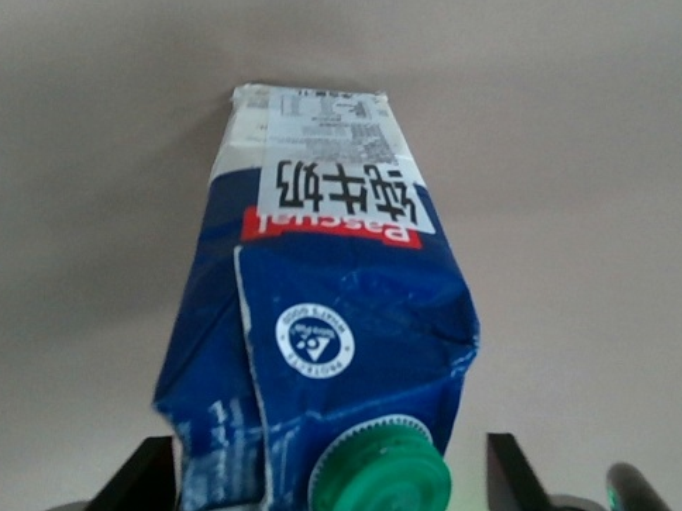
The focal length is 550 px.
What is the distance between the camera and point [499, 227]? Use inches.
Depth: 12.8 inches.

More than 10 inches between the camera and point [678, 465]?
Yes

Is the distance from the camera to point [93, 79] smaller than the distance from the camera to point [488, 159]?
Yes

Which is farther away in this picture, point [107, 9] or point [578, 230]?
The farther one is point [578, 230].

Say the depth of point [437, 17]. Use inches.
10.2 inches from the camera.

How far is point [678, 465] away from point [499, 227]? Use inches.
I'd say 13.1 inches.

Let me check the distance from point [107, 9] to point [93, 79]. Use inches.
It comes to 1.3 inches.

